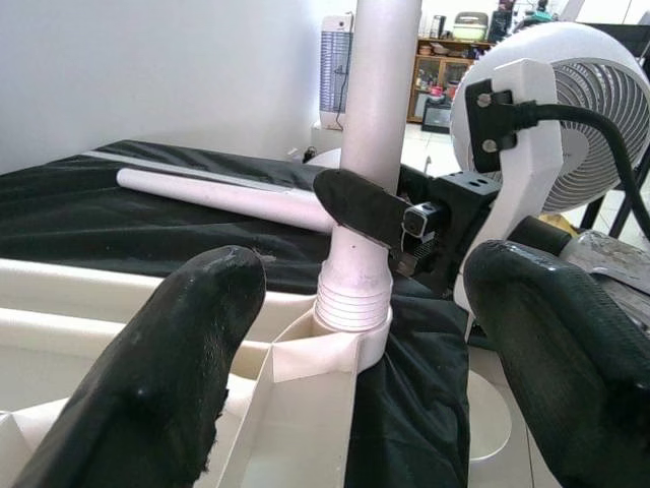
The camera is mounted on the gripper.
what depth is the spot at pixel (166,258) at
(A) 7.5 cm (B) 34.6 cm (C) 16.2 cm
(B) 34.6 cm

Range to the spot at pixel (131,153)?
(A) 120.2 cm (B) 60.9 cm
(B) 60.9 cm

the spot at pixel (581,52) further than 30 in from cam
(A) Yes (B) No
(B) No

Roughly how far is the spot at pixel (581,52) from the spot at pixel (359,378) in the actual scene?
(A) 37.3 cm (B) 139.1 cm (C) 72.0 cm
(A) 37.3 cm

